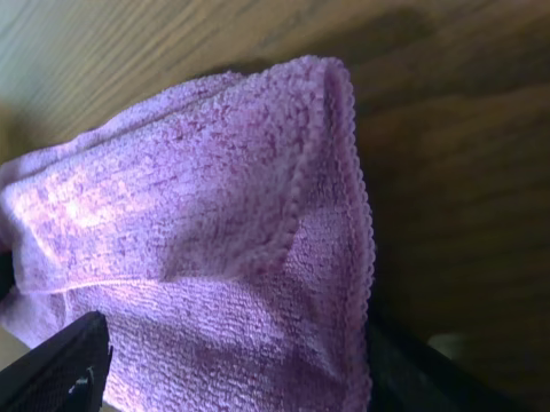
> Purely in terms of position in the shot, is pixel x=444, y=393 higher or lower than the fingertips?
In the shot, pixel x=444, y=393 appears lower than the fingertips.
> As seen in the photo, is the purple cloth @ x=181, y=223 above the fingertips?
Yes.
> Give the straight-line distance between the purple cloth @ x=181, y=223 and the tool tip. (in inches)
Measured from the fingertips, the purple cloth @ x=181, y=223 is 1.9 inches away.
